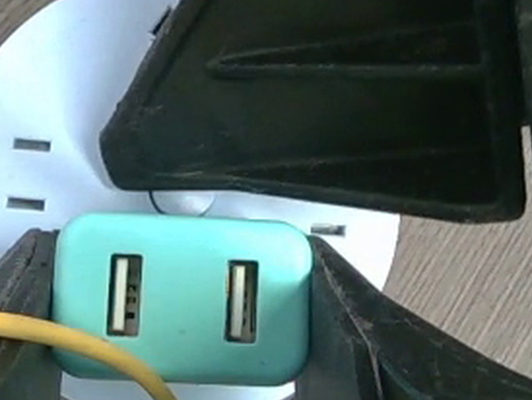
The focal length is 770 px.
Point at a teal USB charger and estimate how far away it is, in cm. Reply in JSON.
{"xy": [197, 294], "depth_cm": 11.7}
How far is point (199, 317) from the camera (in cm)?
11.6
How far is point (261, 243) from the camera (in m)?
0.118
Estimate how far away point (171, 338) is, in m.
0.116
